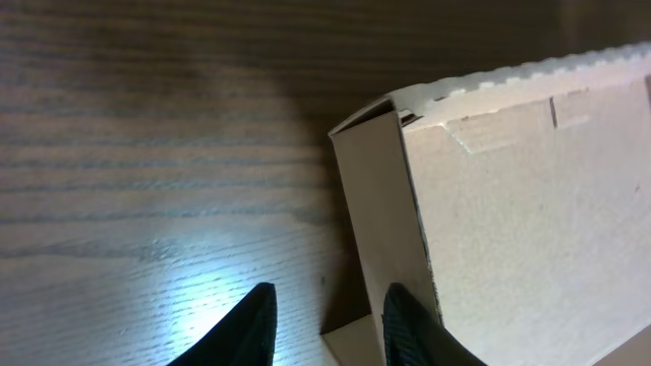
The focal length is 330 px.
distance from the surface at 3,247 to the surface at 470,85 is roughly 19.1 cm
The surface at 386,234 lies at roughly 11.0 cm from the camera.
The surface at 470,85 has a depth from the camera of 9.8 cm.
